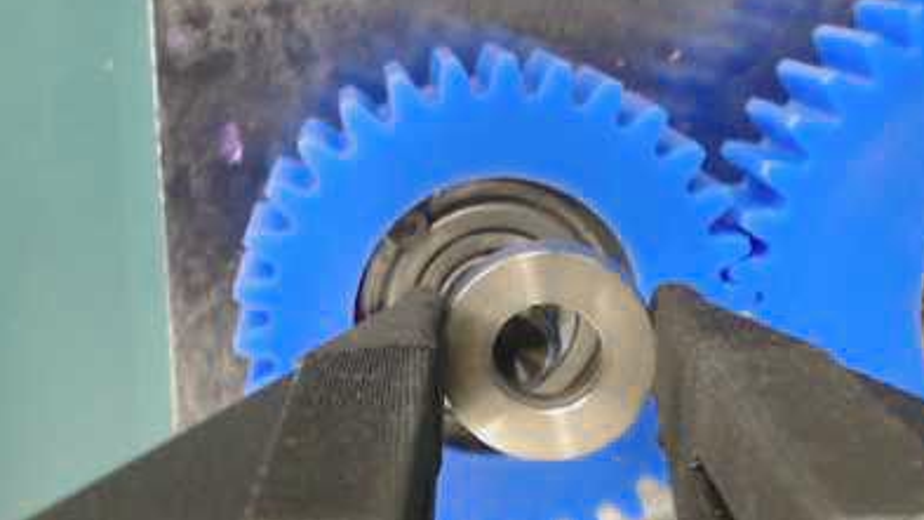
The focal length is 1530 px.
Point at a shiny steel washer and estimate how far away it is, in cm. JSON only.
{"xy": [546, 274], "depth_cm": 15.7}
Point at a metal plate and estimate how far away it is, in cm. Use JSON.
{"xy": [278, 3], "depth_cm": 21.3}
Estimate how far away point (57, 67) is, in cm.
23.6
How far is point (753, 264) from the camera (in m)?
0.187
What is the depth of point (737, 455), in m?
0.116
